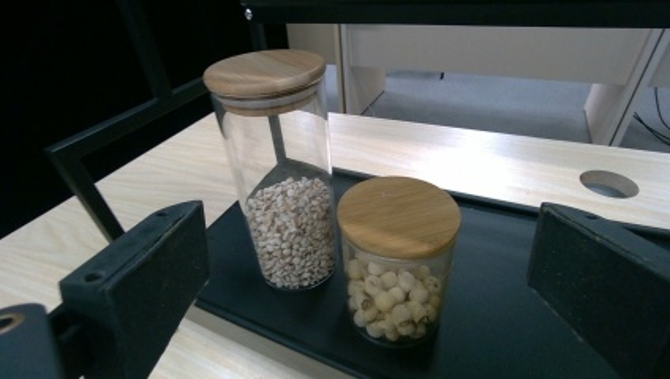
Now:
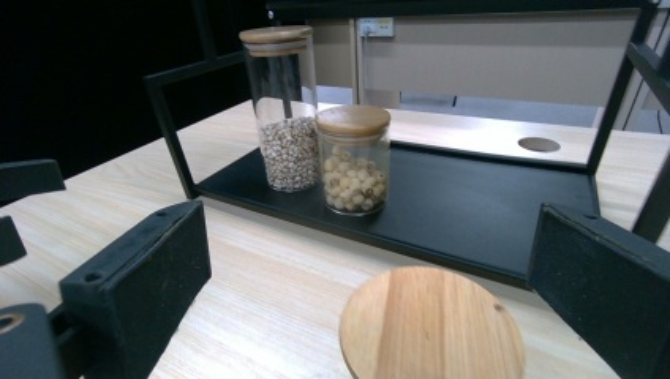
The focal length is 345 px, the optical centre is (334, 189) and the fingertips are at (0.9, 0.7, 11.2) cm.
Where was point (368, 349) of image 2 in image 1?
out of view
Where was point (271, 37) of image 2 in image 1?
[259, 88]
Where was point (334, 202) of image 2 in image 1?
[366, 327]
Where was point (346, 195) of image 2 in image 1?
[388, 324]
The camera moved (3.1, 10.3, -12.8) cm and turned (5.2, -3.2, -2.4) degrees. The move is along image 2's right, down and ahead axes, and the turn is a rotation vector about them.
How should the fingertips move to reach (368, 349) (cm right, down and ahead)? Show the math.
Match in image 1: out of view, so can't triangulate
Estimated depth: about 15.1 cm
Right of the camera = (x - centre x) * depth / focal length = (368 - 334) * 15.1 / 345 = 1.5 cm
Down from the camera = (y - centre y) * depth / focal length = (349 - 189) * 15.1 / 345 = 7.0 cm
From the fingertips = (right, down, depth) - fingertips = (1.5, 7.0, 15.1) - (0.9, 0.7, 11.2) = (0.6, 6.3, 3.9) cm
Would closing now pinch that exact spot? no
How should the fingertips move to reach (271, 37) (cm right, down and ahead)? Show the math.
Match in image 1: (259, 88)
Lens distortion: small
Without the rotation = (259, 88) rotated by (-5.2, 3.2, 2.4) degrees = (284, 120)
Parallax in y = 120 - 37 = 83 px
Pixels from centre = 120 - 189 = -69 px
Depth = (focal length * move down - pixels from centre * move ahead) / parallax = (345 * 10.3 - (-69) * (-12.8)) / 83 = (3553.5 - 883.2) / 83 = 2670.3 / 83 = 32.2 cm
Right of the camera: about -6.0 cm
Down from the camera: about -14.3 cm
From the fingertips = (right, down, depth) - fingertips = (-6.0, -14.3, 32.2) - (0.9, 0.7, 11.2) = (-6.9, -15.0, 21.0) cm
Would closing now pinch that exact spot? no
